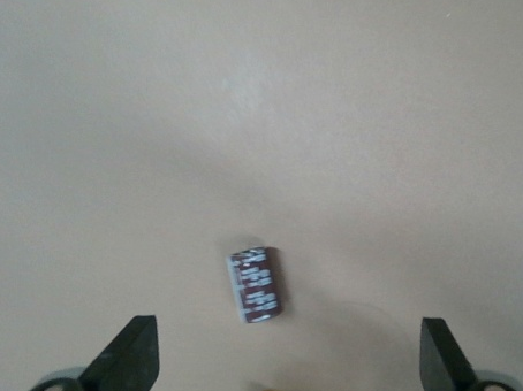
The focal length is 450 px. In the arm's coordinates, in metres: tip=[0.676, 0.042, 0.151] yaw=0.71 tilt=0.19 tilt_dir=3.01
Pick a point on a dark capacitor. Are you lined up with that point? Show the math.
Dark capacitor: pixel (252, 284)
Where the gripper would land: (331, 272)
Gap right in the picture ≈ -0.049 m
Gap up in the picture ≈ -0.004 m
Picture right, in the arm's axes = (cos(yaw), sin(yaw)) = (cos(0.71), sin(0.71)) = (0.758, 0.652)
Picture up, in the arm's axes = (-sin(yaw), cos(yaw)) = (-0.652, 0.758)
Move = gap right × picture right + gap up × picture up = -0.049 × (0.758, 0.652) + (-0.004) × (-0.652, 0.758) = (-0.035, -0.035) m
Target = tip + move = (0.676, 0.042) + (-0.035, -0.035) = (0.641, 0.007) m
Distance to move = √((-0.035)² + (-0.035)²) = 0.049 m
Lined up (within 0.02 m)? 0.049 ≥ 0.02, so no
